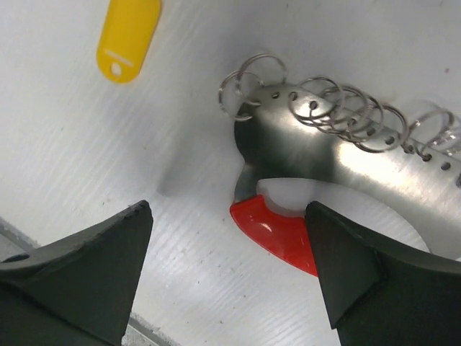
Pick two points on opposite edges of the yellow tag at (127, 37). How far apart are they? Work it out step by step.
Actual span ~ 2.2 cm
Edge pixels: (102, 31), (149, 44)
Apparent span = sqrt((149 - 102)**2 + (44 - 31)**2) = 49 px
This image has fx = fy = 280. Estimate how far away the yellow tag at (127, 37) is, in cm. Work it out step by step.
Depth = focal length * actual span / apparent span = 280 * 2.2 / 49 = 12.6 cm
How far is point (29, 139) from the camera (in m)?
0.16
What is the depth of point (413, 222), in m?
0.15
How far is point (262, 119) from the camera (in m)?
0.14
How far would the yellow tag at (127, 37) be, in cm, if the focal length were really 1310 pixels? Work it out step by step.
Depth = focal length * actual span / apparent span = 1310 * 2.2 / 49 = 58.8 cm
